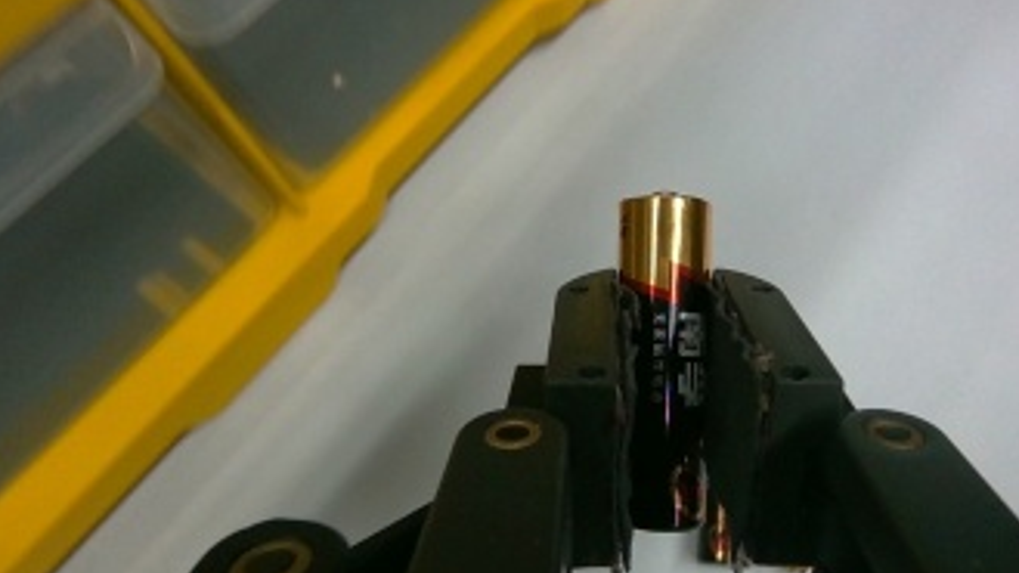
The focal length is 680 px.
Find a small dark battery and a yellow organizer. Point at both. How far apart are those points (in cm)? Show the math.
Small dark battery: at (661, 218), depth ≈ 9.1 cm
Yellow organizer: at (100, 82), depth ≈ 11.4 cm
Gap in the image plane ≈ 9.8 cm
Depth gap = 11.4 - 9.1 = 2.3 cm
Distance = √(gap in the image plane² + depth gap²) = √(9.8² + 2.3²) = 10.1 cm
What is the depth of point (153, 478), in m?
0.19
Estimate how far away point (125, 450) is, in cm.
16.8
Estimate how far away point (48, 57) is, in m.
0.11
